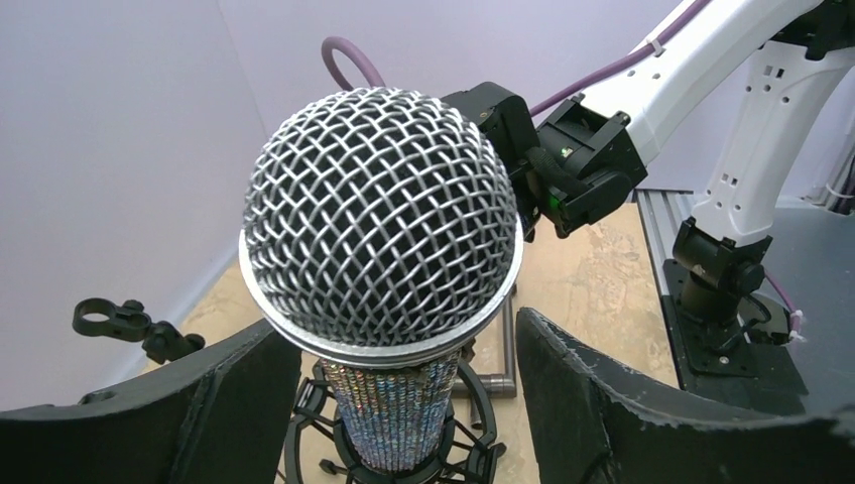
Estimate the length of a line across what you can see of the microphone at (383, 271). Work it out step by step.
Physical size ≈ 5.4 cm
Edge pixels: (286, 337), (511, 186)
Size in the image = sqrt((511 - 286)^2 + (337 - 186)^2) = 271 px
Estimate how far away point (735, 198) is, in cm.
43.5
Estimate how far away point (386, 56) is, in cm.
75.0
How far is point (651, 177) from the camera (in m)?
0.78
